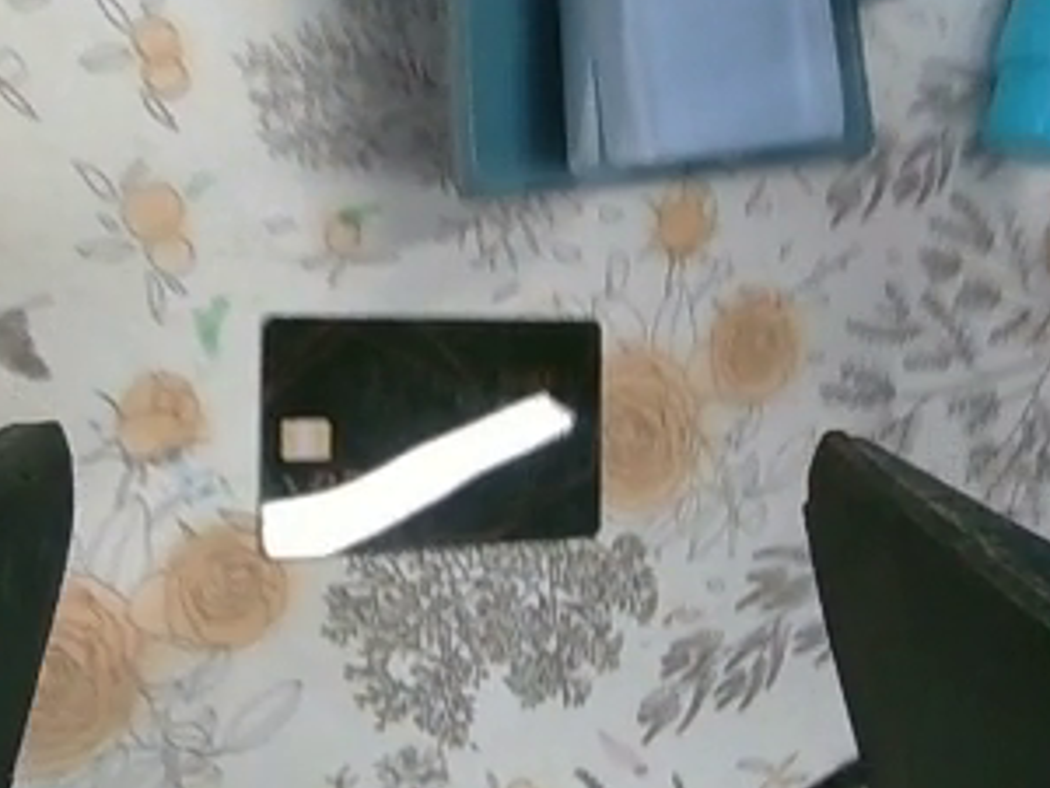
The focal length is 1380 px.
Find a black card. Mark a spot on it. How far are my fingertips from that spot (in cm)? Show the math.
Where the fingertips would meet: at (436, 466), depth ≈ 14.9 cm
Black card: at (414, 436), depth ≈ 31.7 cm
Forward = object depth - fingertip depth = 31.7 - 14.9 = 16.8 cm
Right of the fingertips ≈ -0.7 cm
Down from the fingertips ≈ 1.4 cm
Distance = sqrt(forward^2 + right^2 + down^2) = sqrt(16.8^2 + (-0.7)^2 + 1.4^2) = 16.9 cm
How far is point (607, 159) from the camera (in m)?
0.324
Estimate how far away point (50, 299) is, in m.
0.285
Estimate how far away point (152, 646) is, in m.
0.293
